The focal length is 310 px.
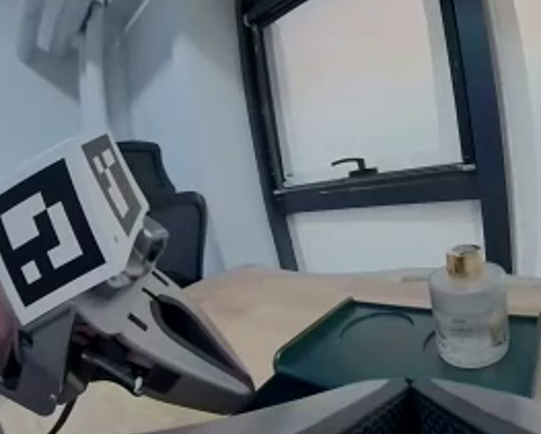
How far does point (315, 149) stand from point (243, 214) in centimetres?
36.7

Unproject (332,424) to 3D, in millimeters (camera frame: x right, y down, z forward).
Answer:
(12, 56, 76)

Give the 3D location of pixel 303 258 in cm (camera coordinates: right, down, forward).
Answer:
(13.0, 17.0, 131.4)

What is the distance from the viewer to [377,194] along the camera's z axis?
0.946m

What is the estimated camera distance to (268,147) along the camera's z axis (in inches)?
49.70

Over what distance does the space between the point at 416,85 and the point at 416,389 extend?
0.911 m

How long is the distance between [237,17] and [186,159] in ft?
1.942

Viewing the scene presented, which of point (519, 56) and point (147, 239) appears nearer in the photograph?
point (147, 239)

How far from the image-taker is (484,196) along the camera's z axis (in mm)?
645

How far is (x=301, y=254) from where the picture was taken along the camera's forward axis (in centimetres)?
131.8

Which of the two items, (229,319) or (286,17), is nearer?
(229,319)

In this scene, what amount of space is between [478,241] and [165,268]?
0.942m

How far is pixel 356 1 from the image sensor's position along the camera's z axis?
0.876 metres

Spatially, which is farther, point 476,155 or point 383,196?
point 383,196

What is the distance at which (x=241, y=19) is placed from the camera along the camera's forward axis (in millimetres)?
1209

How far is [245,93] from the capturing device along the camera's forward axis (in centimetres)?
125.4

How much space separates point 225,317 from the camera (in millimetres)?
651

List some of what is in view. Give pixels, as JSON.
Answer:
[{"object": "clear glass bottle", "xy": [472, 307]}]
